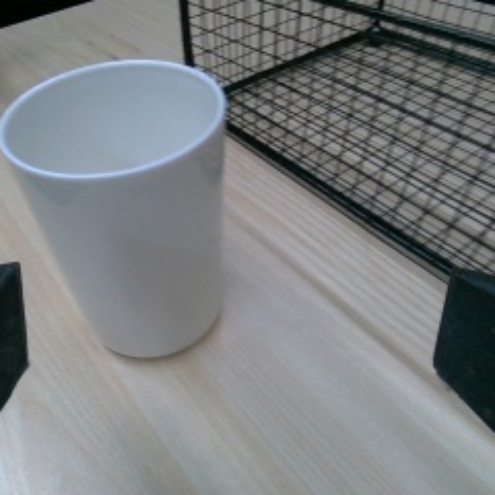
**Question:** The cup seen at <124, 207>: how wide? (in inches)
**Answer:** 2.5 in

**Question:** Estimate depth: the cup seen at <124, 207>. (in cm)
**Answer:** 12.8 cm

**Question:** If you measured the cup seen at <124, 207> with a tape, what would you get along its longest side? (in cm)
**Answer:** 11.5 cm

